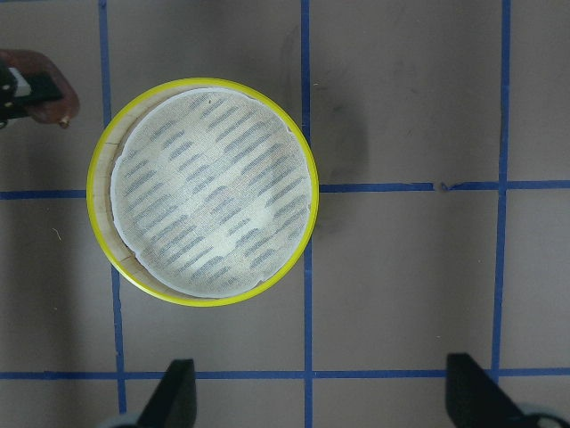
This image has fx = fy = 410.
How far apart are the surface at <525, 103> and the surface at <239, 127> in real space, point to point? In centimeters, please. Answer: ~34 cm.
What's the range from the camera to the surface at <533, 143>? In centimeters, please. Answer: ~49 cm.
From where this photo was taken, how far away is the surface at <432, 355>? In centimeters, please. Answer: ~53 cm.
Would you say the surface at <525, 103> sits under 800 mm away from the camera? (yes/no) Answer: Yes.
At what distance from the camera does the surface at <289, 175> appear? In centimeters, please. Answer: ~41 cm.
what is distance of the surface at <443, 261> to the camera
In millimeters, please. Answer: ~512 mm.
